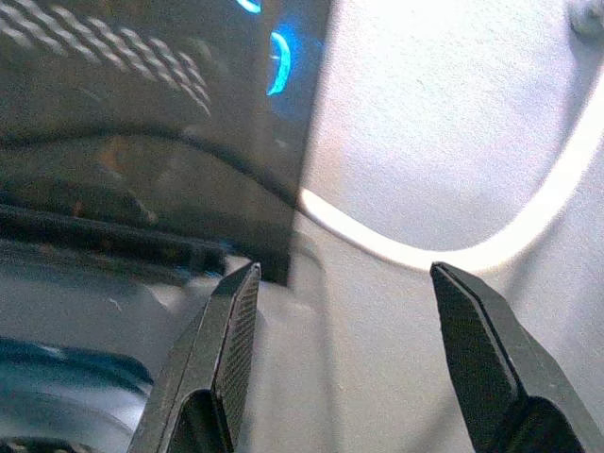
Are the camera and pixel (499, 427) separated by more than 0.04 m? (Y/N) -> Y
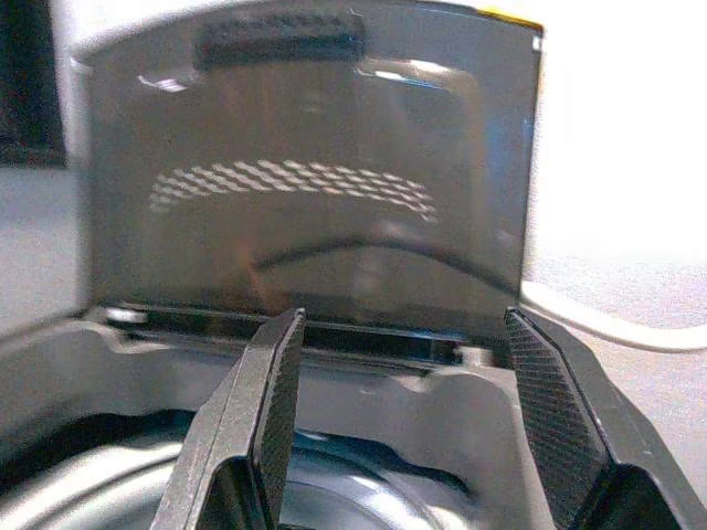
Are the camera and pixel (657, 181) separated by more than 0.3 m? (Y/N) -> Y
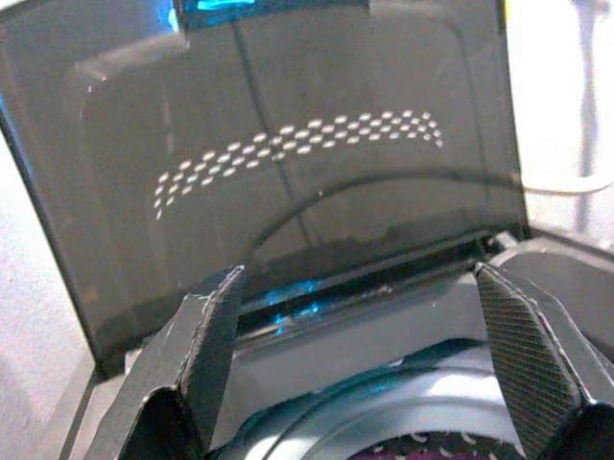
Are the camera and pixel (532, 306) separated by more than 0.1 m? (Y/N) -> N
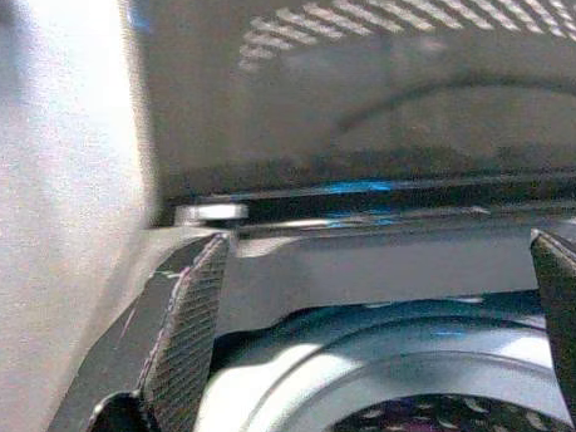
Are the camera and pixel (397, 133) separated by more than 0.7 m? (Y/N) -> N
